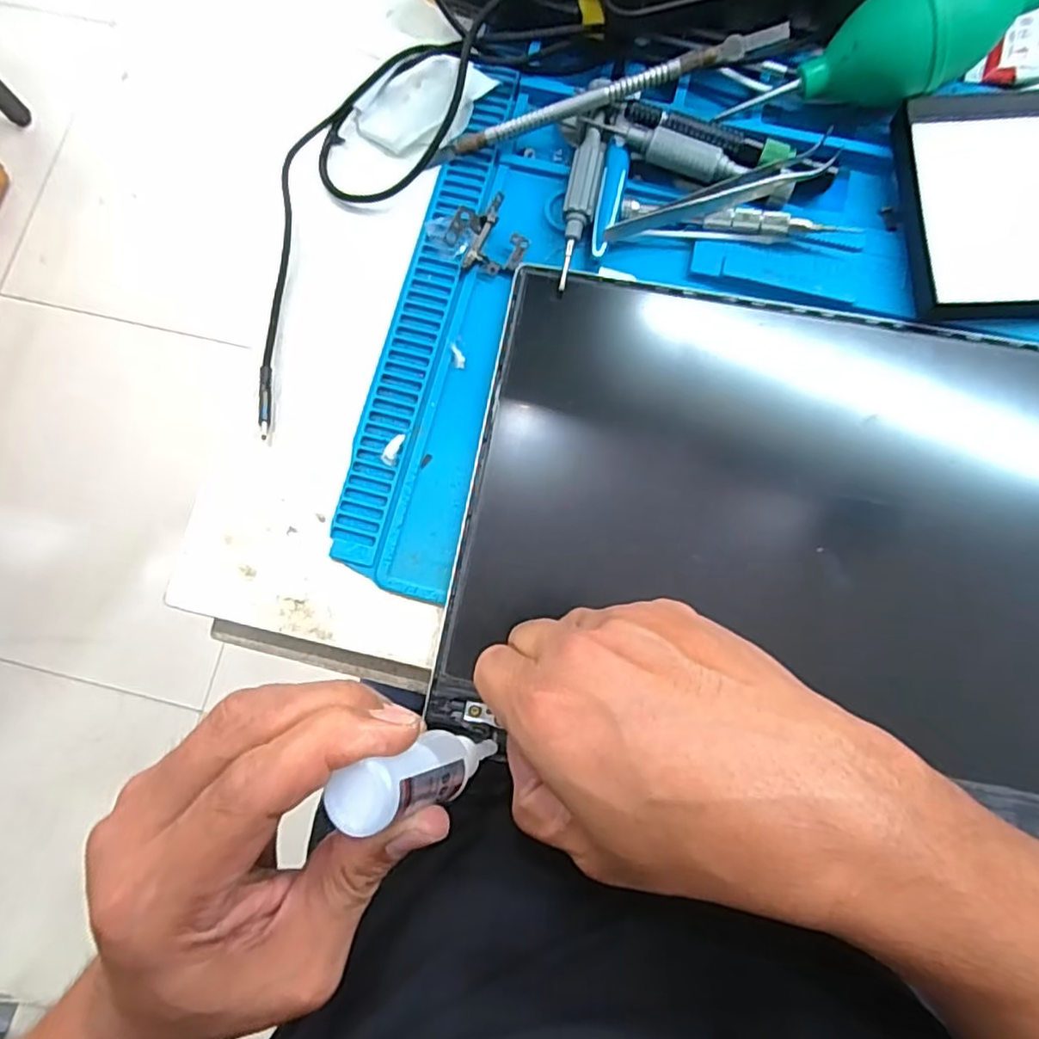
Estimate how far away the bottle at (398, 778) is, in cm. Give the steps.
Opposite edges: (326, 815), (495, 742)
Real size across the line of sight: about 6.3 cm
Apparent size = sqrt((495 - 326)^2 + (815 - 742)^2) = 184 px
Focal length: about 640 px
Distance from the camera = focal length * real size / apparent size = 640 * 6.3 / 184 = 21.9 cm
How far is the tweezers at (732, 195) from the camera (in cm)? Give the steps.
Opposite edges: (606, 241), (832, 160)
Real size across the line of sight: about 11.6 cm
Apparent size = sqrt((832 - 606)^2 + (241 - 160)^2) = 240 px
Distance from the camera = focal length * real size / apparent size = 640 * 11.6 / 240 = 30.9 cm
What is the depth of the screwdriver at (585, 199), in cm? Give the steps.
Opposite edges: (597, 110), (561, 292)
Real size across the line of sight: about 9.0 cm
Apparent size = sqrt((597 - 561)^2 + (292 - 110)^2) = 186 px
Distance from the camera = focal length * real size / apparent size = 640 * 9.0 / 186 = 31.0 cm
